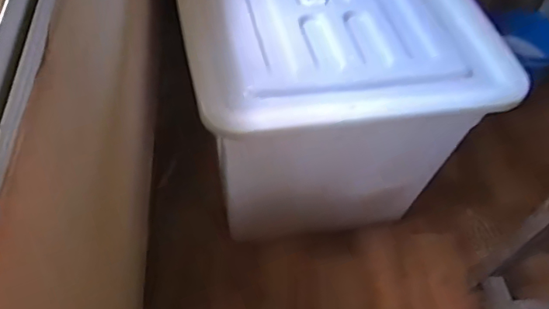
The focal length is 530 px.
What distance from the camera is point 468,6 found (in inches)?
46.11

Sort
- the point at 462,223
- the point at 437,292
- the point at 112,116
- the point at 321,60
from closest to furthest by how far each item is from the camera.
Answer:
the point at 112,116 < the point at 321,60 < the point at 437,292 < the point at 462,223

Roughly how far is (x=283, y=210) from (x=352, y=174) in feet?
0.639

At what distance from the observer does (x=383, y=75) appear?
3.555 feet

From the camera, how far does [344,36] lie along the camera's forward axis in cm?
111.2

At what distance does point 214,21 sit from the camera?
1.100 metres

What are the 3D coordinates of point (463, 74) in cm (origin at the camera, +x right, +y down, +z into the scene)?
(36.7, -15.8, 106.9)

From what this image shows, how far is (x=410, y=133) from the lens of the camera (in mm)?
1191

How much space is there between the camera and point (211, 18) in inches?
43.45

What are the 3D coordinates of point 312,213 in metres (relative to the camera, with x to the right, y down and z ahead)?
(0.092, 0.146, 1.363)

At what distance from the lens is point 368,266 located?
1.413 m

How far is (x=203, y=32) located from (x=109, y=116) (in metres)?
0.306

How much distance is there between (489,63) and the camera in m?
1.083

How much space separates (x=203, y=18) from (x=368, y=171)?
53.1cm

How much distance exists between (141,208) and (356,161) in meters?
0.526

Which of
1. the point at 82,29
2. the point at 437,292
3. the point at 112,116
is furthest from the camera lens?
the point at 437,292

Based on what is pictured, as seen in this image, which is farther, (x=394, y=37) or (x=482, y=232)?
(x=482, y=232)

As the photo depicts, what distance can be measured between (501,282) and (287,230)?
0.523 m

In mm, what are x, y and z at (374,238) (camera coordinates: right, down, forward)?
(259, 219, 1436)

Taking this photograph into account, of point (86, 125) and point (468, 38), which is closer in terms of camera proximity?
point (86, 125)

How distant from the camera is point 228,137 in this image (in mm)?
1008

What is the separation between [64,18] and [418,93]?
74.8cm
